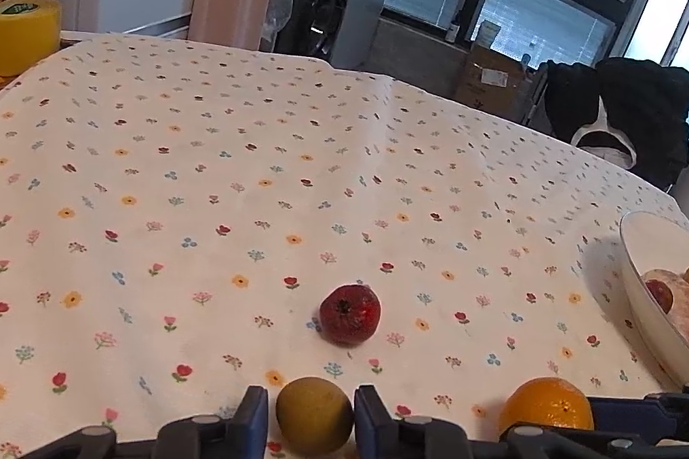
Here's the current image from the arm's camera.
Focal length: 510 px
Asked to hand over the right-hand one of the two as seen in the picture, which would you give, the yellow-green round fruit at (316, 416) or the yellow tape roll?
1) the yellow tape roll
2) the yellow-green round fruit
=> 2
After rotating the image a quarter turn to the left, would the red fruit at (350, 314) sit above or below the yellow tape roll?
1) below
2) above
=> 2
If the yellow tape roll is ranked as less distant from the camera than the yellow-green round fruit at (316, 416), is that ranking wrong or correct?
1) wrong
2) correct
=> 1
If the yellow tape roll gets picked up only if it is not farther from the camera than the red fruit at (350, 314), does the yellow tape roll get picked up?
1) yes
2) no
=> 2
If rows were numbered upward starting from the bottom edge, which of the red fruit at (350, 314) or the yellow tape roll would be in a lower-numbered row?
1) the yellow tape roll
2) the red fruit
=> 2
